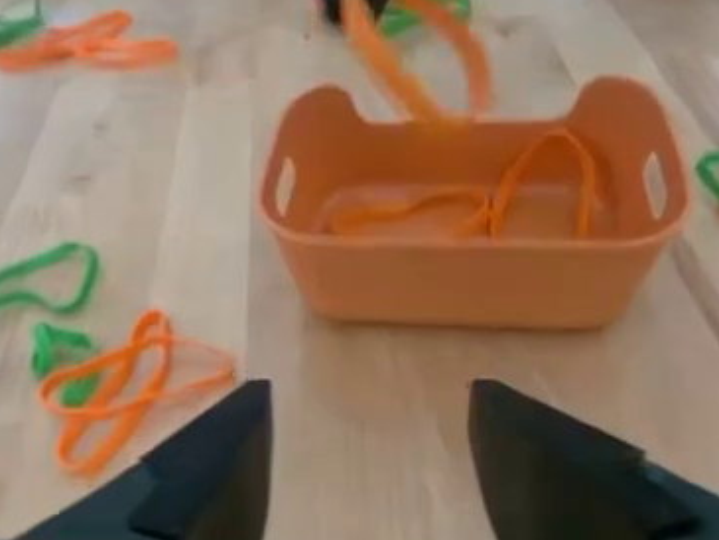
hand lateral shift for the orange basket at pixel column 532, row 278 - 66 millimeters right
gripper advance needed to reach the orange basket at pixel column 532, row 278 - 119 millimeters
